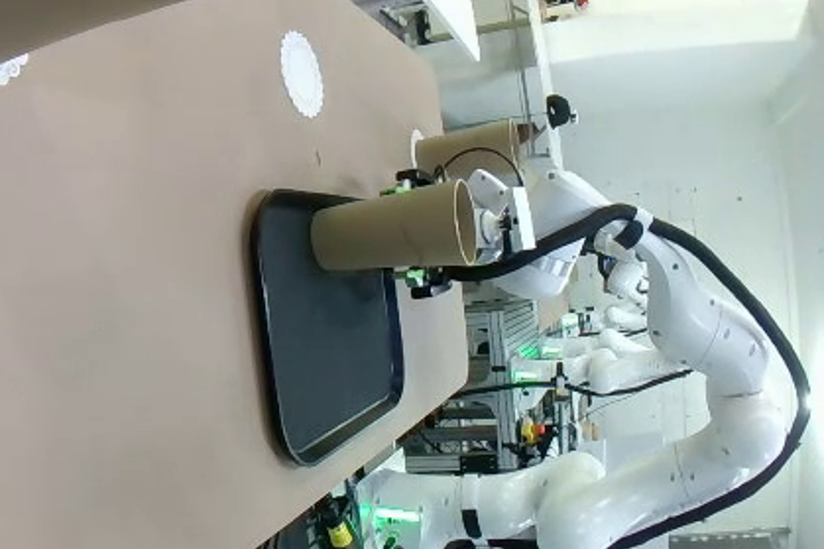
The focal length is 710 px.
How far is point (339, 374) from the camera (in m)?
0.77
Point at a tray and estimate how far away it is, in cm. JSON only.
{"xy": [329, 331], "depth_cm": 75.5}
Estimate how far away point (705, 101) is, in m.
4.80
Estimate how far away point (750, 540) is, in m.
5.60
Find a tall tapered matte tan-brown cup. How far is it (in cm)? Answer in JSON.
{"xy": [421, 227], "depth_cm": 66.9}
